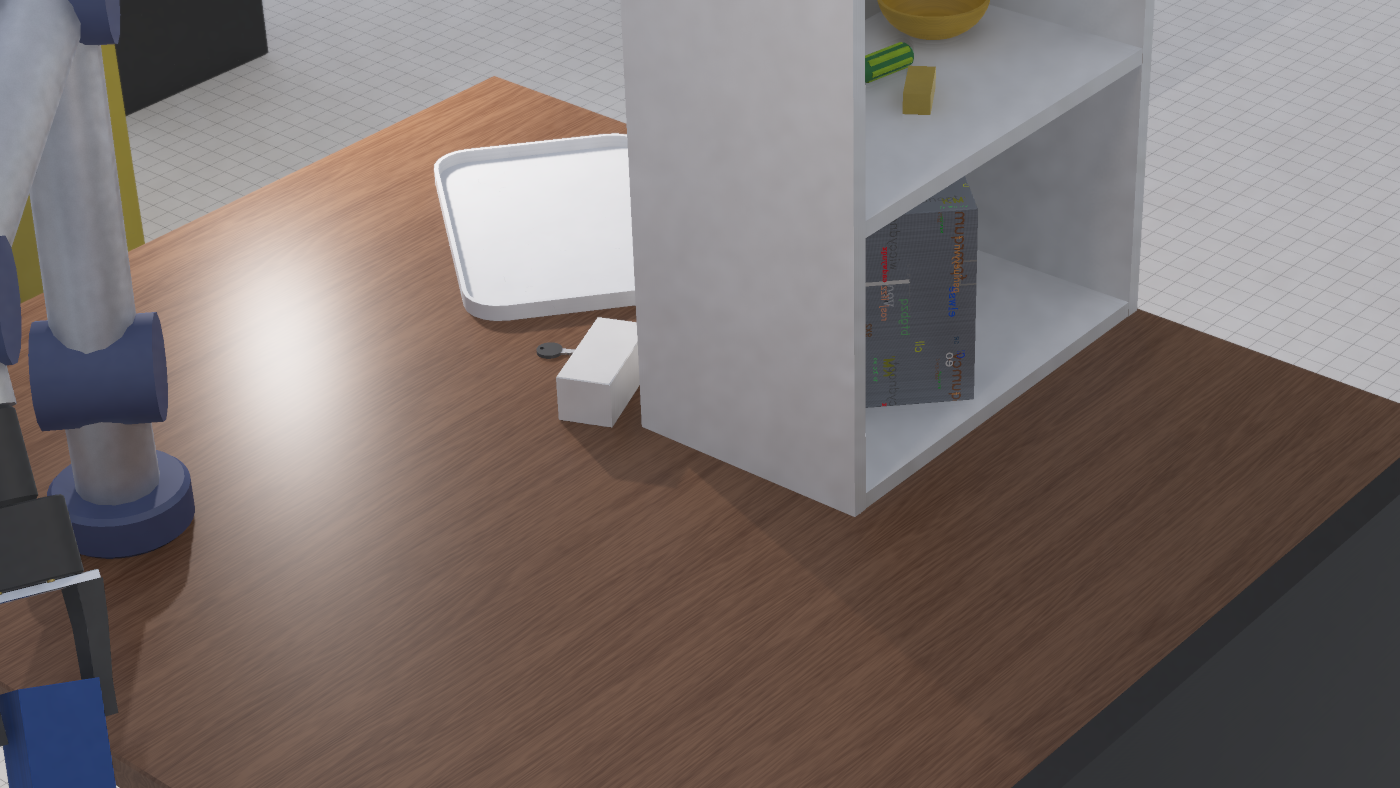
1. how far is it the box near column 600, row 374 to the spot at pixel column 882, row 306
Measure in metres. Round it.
0.2m
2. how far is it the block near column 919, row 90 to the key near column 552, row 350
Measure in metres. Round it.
0.4m
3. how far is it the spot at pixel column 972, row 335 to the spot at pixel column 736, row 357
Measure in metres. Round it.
0.2m
